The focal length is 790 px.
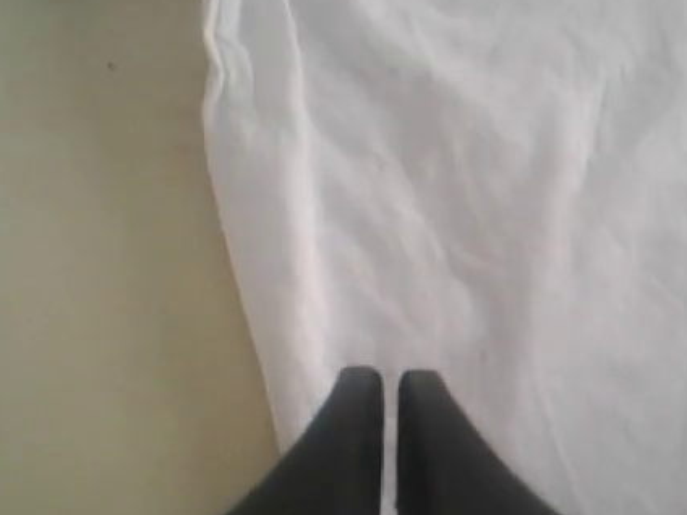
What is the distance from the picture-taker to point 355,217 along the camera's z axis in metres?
0.271

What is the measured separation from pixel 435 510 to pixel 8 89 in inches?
8.74

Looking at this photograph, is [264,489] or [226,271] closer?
[264,489]

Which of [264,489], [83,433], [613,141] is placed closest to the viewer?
[264,489]

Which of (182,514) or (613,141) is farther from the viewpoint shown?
(613,141)

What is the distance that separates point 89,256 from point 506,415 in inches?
5.62

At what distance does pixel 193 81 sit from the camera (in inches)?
10.59

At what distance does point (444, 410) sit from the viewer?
98 millimetres

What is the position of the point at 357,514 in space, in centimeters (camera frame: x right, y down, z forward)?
(0.1, 2.5, 7.7)

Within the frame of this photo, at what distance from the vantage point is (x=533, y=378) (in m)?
0.274

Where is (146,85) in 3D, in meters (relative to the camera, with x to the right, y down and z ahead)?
(-0.063, -0.056, 0.265)

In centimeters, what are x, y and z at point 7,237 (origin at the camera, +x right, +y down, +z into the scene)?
(-9.7, -0.6, 24.2)

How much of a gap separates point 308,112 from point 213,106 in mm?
32

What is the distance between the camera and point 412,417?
3.79 inches

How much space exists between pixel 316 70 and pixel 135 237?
0.283 ft

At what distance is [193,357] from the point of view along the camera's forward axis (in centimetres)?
24.5

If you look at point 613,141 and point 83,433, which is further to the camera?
point 613,141

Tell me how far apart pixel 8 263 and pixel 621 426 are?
0.678ft

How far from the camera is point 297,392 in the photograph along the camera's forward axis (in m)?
0.250

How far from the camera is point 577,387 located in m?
0.278

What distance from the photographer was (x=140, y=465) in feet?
0.767

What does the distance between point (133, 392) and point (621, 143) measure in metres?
0.199

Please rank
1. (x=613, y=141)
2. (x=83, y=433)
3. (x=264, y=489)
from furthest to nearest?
(x=613, y=141), (x=83, y=433), (x=264, y=489)
